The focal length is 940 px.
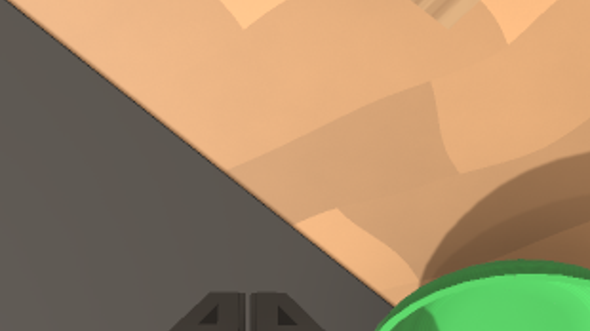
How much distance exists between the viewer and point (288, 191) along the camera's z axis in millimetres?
324

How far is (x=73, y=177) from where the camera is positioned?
1.068 feet

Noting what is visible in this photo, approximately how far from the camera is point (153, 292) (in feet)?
1.18

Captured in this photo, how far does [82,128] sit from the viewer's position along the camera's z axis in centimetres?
31.2

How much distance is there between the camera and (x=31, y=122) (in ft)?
1.02

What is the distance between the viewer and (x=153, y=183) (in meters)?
0.32

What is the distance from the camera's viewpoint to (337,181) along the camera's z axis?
319 mm

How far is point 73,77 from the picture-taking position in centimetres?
29.9

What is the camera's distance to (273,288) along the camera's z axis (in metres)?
0.35
